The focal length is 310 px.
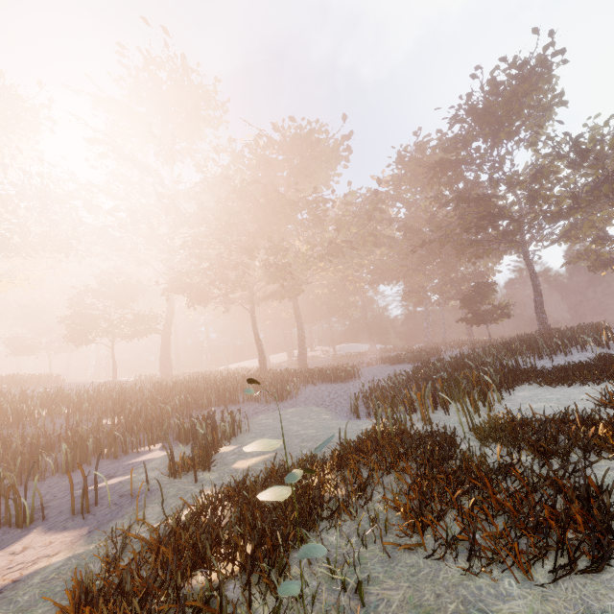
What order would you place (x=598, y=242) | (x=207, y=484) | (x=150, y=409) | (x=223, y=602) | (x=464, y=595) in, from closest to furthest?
(x=464, y=595) < (x=223, y=602) < (x=207, y=484) < (x=150, y=409) < (x=598, y=242)

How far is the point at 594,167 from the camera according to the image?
2453 cm

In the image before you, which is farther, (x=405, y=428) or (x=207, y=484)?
(x=405, y=428)

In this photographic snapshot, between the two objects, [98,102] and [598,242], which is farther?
[98,102]

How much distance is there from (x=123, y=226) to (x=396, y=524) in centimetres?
3362

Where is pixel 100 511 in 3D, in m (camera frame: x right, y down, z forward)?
(-4.45, 4.40, 6.60)

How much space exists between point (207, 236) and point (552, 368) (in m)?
28.1

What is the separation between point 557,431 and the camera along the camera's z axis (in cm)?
574

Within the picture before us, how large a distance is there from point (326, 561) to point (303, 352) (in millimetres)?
39217

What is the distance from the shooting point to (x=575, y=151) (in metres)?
24.7

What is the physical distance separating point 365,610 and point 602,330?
114ft

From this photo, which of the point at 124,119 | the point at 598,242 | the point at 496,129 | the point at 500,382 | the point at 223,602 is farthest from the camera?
the point at 124,119

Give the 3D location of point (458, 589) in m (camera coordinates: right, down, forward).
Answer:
(1.50, 2.80, 3.04)

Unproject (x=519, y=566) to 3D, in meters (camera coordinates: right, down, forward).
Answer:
(2.07, 2.53, 2.99)

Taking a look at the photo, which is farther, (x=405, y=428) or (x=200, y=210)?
(x=200, y=210)

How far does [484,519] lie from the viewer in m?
3.89

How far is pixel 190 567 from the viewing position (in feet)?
12.2

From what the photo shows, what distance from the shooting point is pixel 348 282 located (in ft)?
186

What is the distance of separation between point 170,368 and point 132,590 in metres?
39.5

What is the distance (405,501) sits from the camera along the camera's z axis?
480cm

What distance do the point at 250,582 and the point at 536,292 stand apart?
36945 mm

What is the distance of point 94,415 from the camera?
17.6 meters

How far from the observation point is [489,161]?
3158 cm
